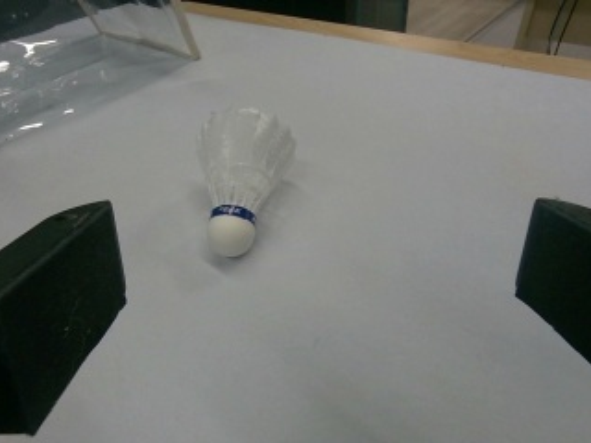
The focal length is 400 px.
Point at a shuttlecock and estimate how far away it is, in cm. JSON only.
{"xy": [244, 141], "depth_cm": 22.9}
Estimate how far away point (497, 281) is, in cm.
19.8
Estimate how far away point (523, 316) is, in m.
0.182
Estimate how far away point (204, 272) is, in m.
0.219
